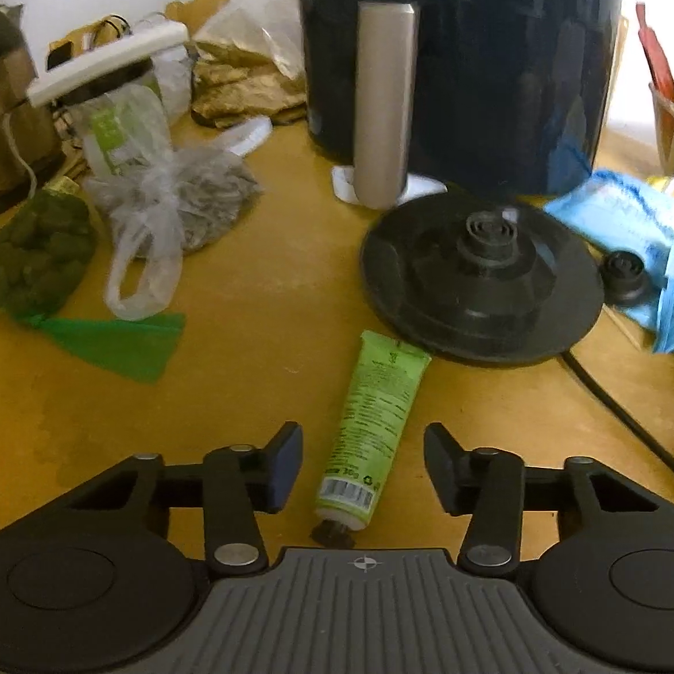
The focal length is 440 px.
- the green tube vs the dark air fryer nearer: The green tube.
